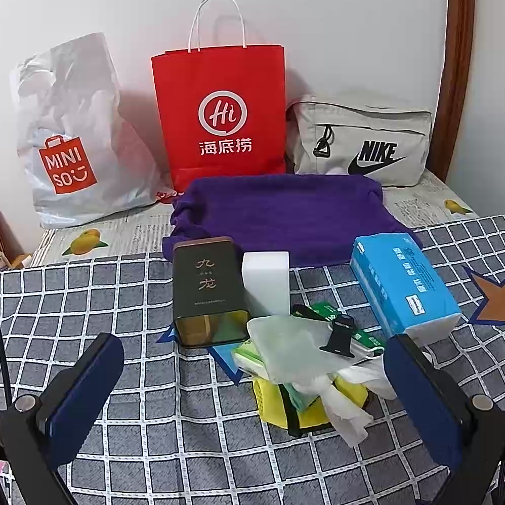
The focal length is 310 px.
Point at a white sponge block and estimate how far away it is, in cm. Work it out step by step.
Location: (265, 283)
Edge pixels: (244, 285), (289, 283)
Size in pixels = √((289 - 244)² + (285 - 283)²) = 45 px
True size ≈ 4.8 cm
Depth = focal length · true size / size in pixels = 310 · 4.8 / 45 = 33.1 cm
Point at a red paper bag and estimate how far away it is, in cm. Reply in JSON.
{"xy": [221, 118], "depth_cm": 51.5}
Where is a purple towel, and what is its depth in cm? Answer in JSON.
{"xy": [285, 214], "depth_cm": 53.0}
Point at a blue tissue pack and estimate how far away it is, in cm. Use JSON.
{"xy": [404, 286], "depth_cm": 32.9}
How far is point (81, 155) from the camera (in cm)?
42.1
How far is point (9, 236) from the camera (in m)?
0.70
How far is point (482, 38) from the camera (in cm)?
49.0
